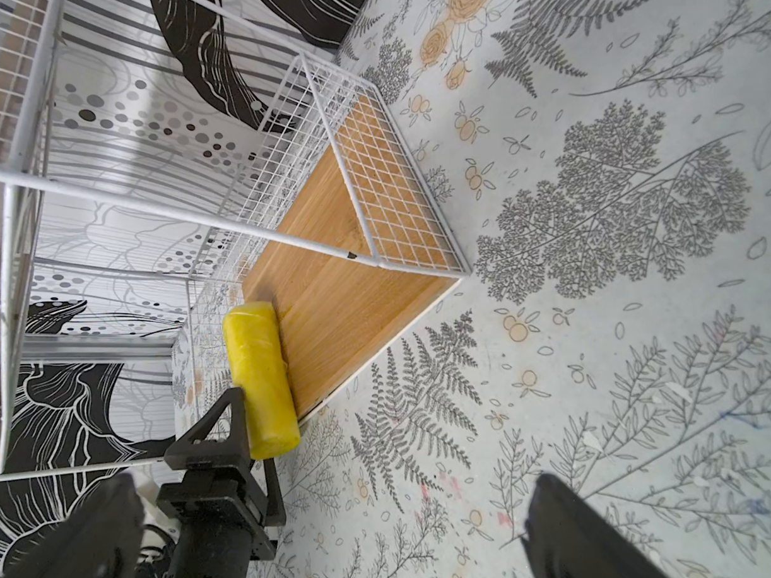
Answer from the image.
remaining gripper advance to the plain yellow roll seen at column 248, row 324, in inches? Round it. approx. 11 in
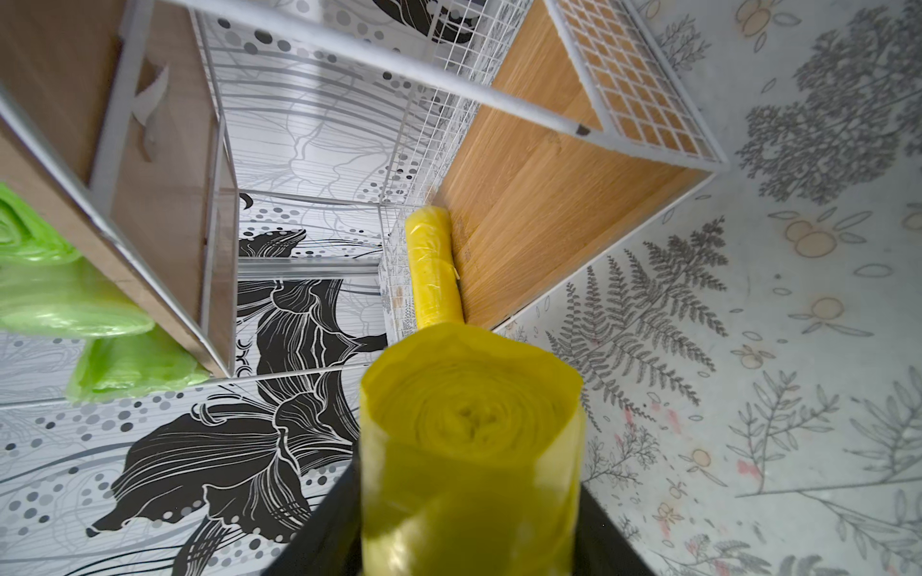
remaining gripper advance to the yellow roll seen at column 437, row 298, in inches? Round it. approx. 10 in
